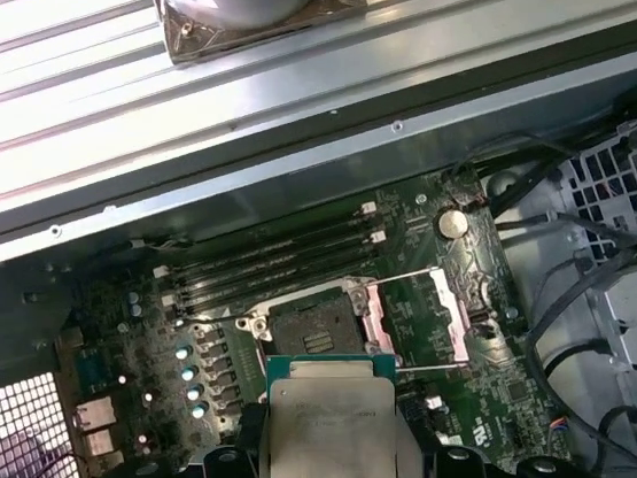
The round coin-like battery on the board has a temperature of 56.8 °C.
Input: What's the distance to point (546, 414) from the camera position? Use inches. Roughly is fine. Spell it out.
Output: twelve inches
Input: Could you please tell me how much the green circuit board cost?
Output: Sorry, the photo can't show that.
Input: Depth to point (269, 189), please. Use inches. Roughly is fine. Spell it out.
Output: nine inches
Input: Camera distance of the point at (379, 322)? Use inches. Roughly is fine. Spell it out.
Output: twelve inches
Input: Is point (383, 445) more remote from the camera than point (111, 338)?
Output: no
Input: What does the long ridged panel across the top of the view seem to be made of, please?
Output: It seems to be made of bare, silvery metal.
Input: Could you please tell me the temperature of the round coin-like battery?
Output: The battery's temperature is 56.8 °C.
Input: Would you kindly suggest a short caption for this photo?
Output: Gripper holding a processor above an open computer
